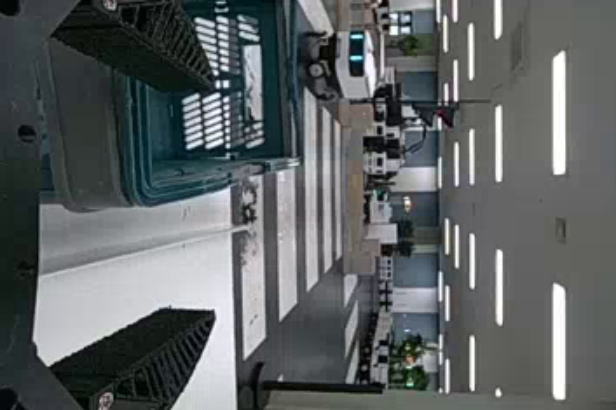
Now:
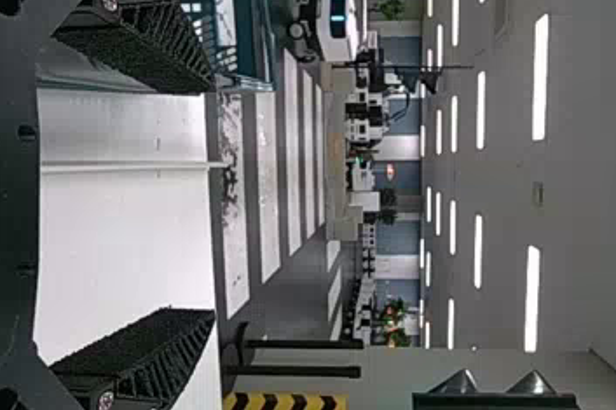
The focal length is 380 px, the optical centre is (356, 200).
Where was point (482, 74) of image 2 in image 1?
[499, 107]
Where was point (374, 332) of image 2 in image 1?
[391, 369]
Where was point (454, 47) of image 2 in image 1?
[470, 82]
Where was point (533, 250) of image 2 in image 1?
[558, 288]
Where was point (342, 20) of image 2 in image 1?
[361, 59]
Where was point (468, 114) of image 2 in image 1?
[486, 147]
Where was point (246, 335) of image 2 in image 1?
[262, 377]
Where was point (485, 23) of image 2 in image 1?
[502, 58]
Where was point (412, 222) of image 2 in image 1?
[430, 254]
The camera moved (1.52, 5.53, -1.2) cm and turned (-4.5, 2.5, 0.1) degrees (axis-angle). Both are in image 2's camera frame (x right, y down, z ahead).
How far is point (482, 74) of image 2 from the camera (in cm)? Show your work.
Same point in image 1: (499, 107)
Lens distortion: small
Corrected for the turn = (499, 107) rotated by (4.5, -2.5, -0.1) degrees = (483, 76)
Shift in y = 76 - 74 = 2 px, too small to triangulate
Depth ≈ 616.1 cm
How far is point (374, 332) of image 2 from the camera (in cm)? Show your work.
Same point in image 1: (391, 369)
Lens distortion: small
Corrected for the turn = (391, 369) rotated by (4.5, -2.5, -0.1) degrees = (374, 334)
Shift in y = 334 - 332 = 2 px, too small to triangulate
Depth ≈ 1018.7 cm
